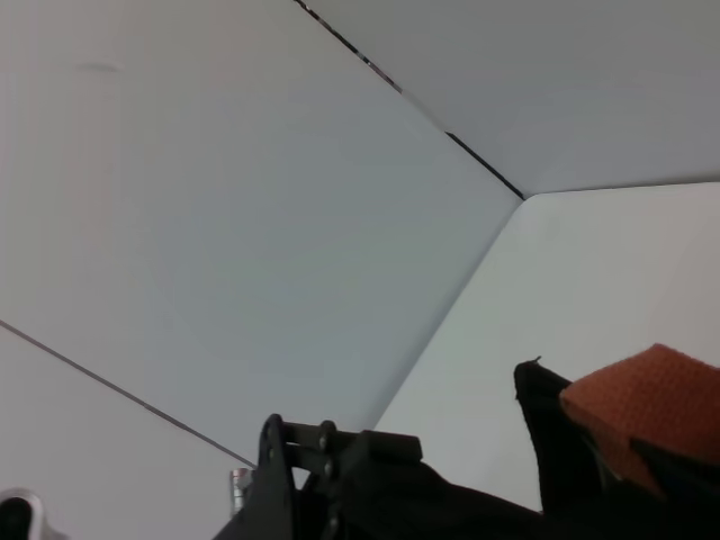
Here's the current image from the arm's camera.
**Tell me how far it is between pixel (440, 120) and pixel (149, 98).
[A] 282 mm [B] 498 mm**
A

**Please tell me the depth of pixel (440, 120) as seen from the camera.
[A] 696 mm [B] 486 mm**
A

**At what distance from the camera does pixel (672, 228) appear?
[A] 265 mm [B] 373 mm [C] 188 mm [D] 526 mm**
D

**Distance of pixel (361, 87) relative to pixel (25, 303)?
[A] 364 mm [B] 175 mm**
A

